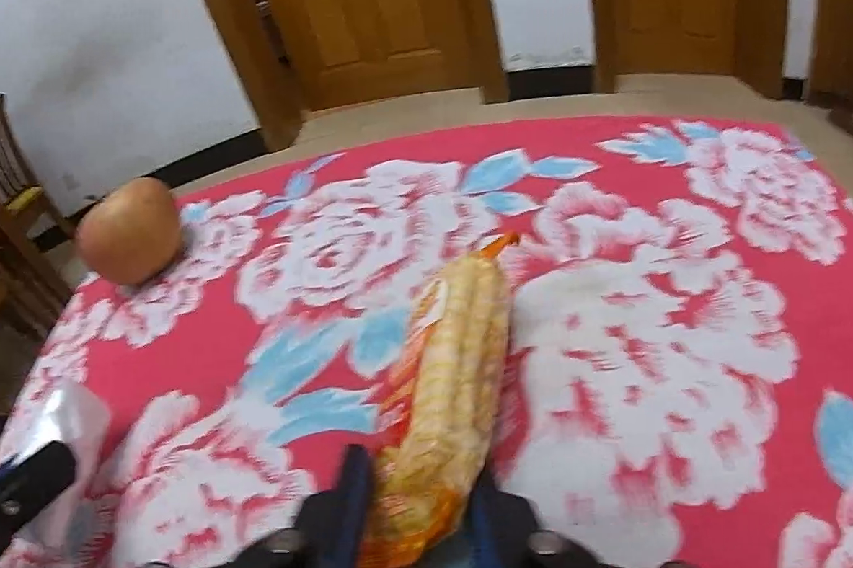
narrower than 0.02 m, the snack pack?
no
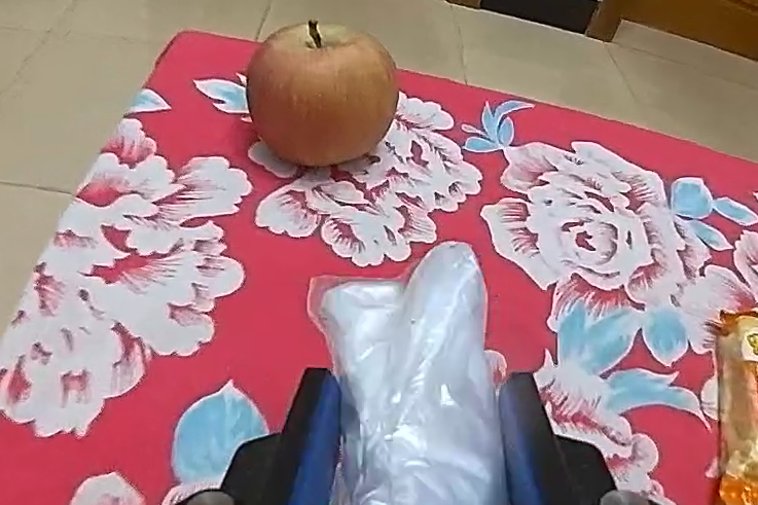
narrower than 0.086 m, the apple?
yes
